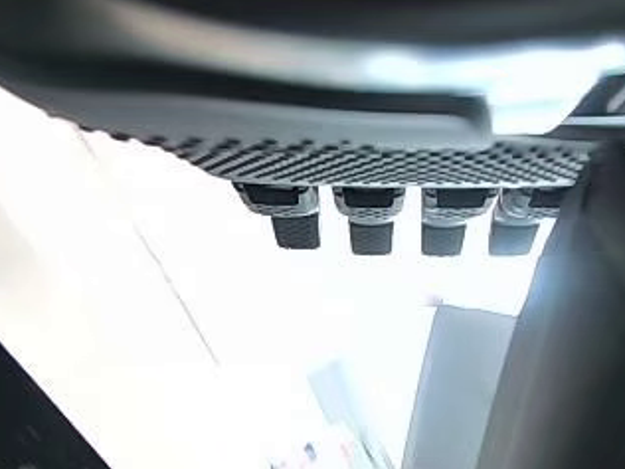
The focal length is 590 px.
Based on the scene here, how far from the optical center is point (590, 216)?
5.4 centimetres

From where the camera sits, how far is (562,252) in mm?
58

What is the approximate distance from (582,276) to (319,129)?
0.030 m

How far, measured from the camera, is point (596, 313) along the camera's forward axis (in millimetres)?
52

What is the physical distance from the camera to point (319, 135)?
0.218 ft

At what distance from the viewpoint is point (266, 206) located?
0.424 feet

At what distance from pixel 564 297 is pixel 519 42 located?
24mm

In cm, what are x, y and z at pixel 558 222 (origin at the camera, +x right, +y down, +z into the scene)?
(2.8, -0.1, 6.5)

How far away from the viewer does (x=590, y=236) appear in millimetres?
54

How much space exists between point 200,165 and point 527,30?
0.051 meters

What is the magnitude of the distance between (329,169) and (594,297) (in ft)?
0.138

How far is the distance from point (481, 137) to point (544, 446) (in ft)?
0.106

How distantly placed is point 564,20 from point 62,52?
0.041 metres

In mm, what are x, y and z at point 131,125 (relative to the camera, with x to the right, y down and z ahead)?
(-18, -11, 65)

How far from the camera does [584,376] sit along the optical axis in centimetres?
5.3

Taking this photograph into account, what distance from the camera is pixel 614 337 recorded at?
0.050 metres

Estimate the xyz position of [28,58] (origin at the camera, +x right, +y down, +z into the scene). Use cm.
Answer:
(-2.4, -1.5, 5.6)

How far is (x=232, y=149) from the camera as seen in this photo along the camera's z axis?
0.073 m
